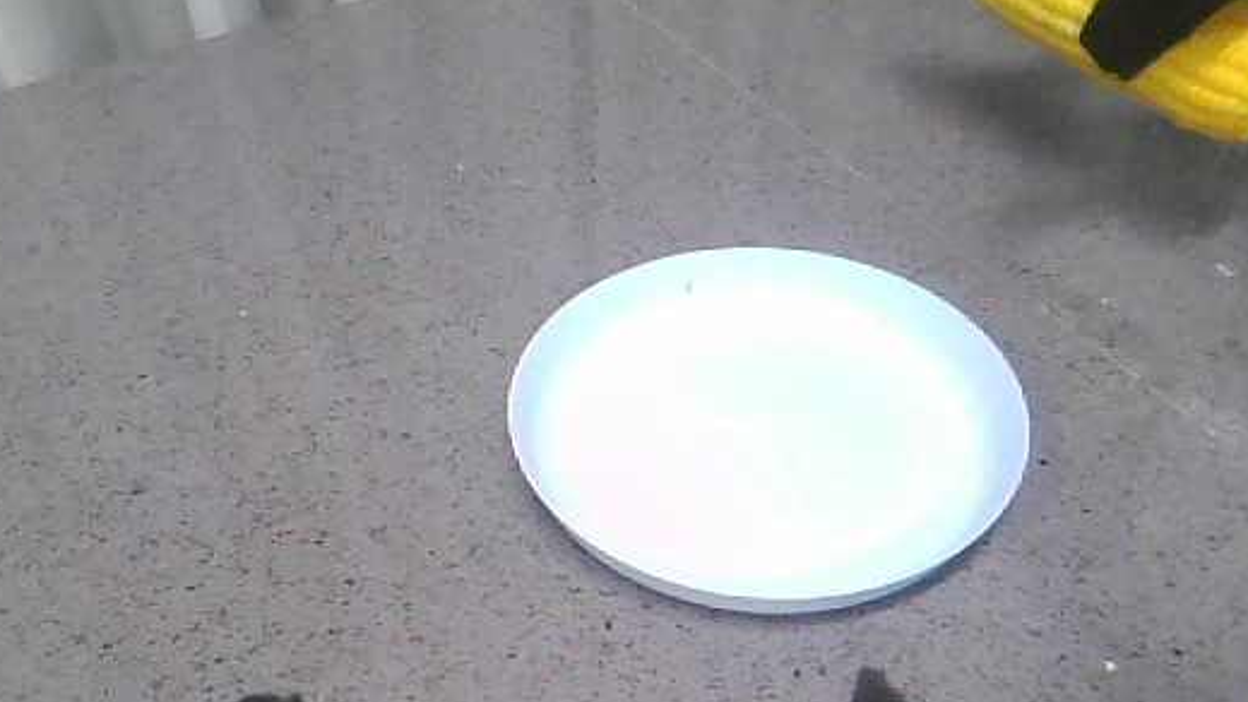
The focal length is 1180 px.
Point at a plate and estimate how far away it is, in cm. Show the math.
Position in the image: (763, 429)
Endpoints: (510, 430), (1027, 430)
Apparent size = 1027 - 510 = 517 px
True size ≈ 18.1 cm
Depth = focal length * true size / apparent size = 1180 * 18.1 / 517 = 41.3 cm
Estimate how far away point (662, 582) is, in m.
0.373
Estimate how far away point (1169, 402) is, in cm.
44.4
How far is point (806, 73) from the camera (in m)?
0.620
